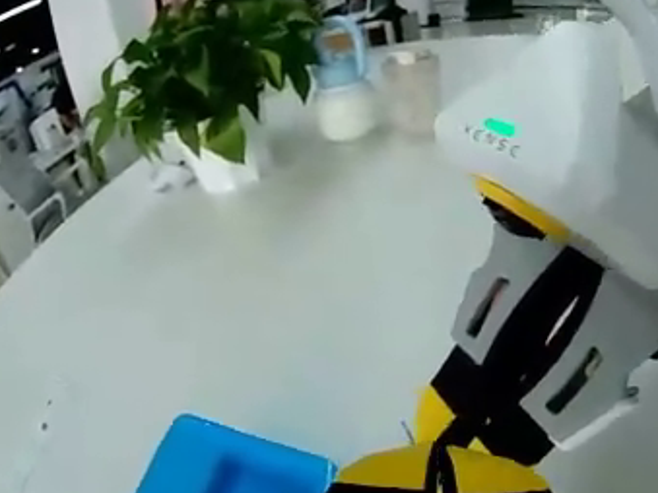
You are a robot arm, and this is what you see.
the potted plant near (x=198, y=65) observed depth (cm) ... 45.7
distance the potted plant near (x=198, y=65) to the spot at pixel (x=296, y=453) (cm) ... 44.0
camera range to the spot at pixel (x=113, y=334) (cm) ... 44.1
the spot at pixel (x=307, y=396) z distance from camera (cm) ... 29.8
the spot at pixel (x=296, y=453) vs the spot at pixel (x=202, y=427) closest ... spot at pixel (x=296, y=453)
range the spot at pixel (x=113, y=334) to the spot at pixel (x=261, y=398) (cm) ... 24.8
